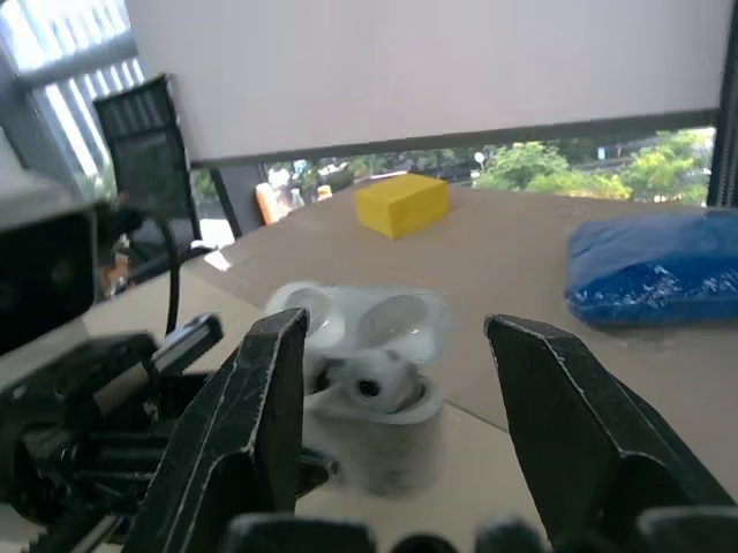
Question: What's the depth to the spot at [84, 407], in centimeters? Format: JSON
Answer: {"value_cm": 12.7}

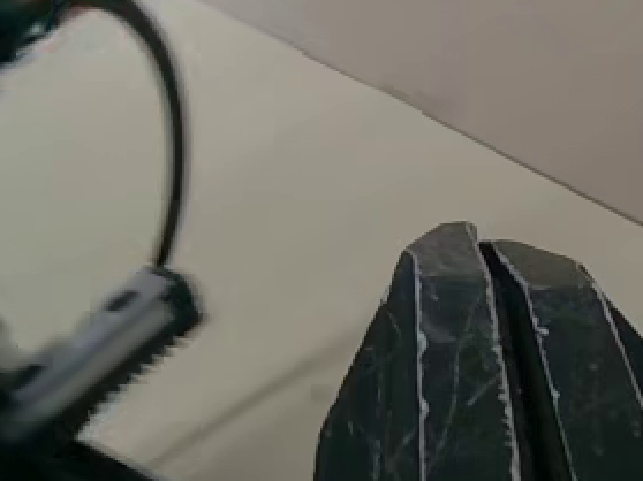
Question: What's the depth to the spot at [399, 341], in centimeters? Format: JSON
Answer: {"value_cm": 7.4}

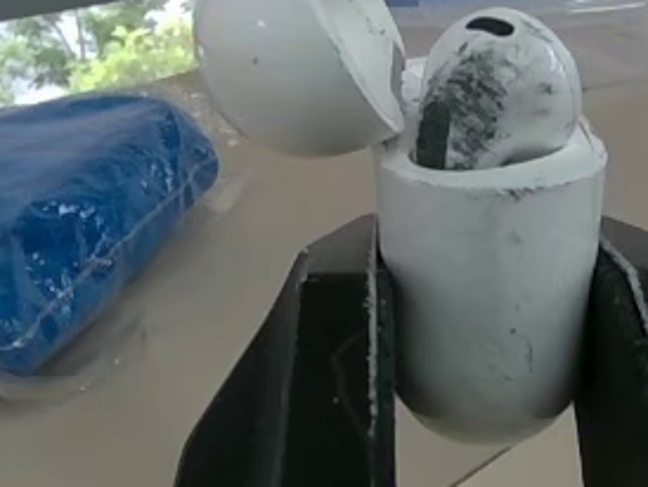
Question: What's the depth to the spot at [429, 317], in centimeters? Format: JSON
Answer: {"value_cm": 8.0}

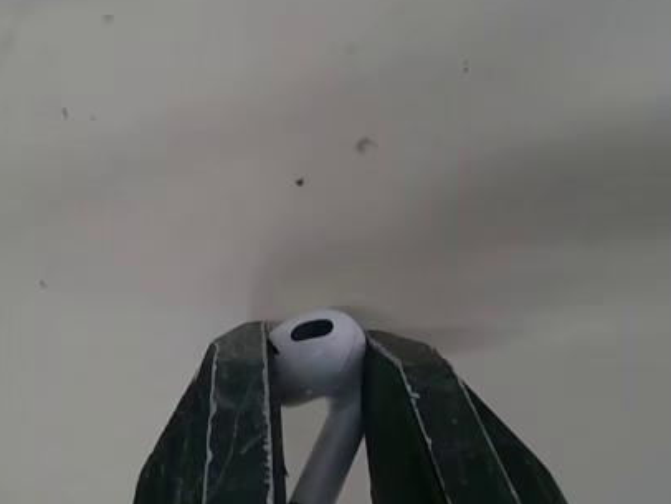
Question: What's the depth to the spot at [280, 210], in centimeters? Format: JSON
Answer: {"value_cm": 10.4}

